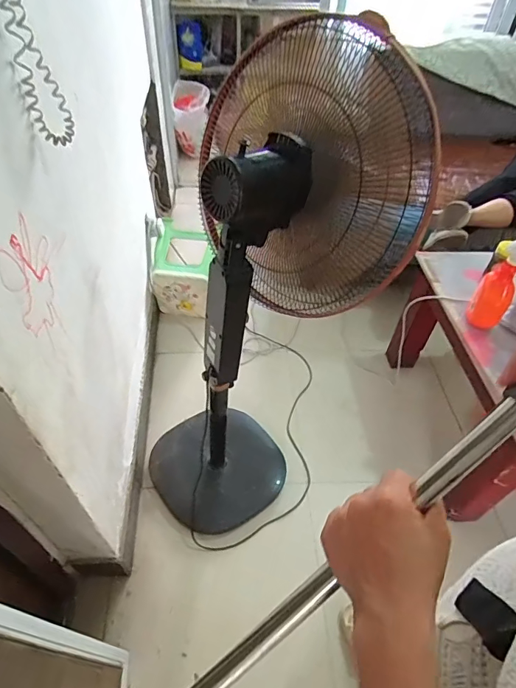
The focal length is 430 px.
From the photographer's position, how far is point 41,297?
730 millimetres

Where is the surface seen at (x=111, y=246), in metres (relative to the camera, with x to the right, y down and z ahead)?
(-0.520, -0.335, 1.525)

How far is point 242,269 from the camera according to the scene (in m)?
0.84

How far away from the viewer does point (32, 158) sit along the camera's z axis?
74.5cm

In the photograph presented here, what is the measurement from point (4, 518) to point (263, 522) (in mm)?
766

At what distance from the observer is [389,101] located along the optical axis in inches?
26.97

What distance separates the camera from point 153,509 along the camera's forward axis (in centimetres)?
128.2

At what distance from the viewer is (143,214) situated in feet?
6.14

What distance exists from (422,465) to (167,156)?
2.23 metres

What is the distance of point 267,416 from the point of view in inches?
61.96

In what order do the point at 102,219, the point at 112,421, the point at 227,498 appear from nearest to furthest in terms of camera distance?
the point at 112,421, the point at 227,498, the point at 102,219

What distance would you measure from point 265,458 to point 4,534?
84.4cm

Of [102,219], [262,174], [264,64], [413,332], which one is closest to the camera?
[262,174]

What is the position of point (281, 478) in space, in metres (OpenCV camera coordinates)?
(0.079, 0.461, 1.422)

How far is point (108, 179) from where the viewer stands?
5.274 feet

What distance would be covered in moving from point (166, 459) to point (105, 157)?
1.12 metres

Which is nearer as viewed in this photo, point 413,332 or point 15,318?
point 15,318

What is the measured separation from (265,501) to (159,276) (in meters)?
1.01

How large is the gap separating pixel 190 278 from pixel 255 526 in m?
1.01

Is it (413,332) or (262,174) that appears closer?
(262,174)

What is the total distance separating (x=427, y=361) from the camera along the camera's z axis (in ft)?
6.46

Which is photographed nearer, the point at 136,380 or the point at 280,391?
the point at 136,380

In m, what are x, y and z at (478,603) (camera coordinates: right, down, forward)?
(0.176, 0.209, 0.332)
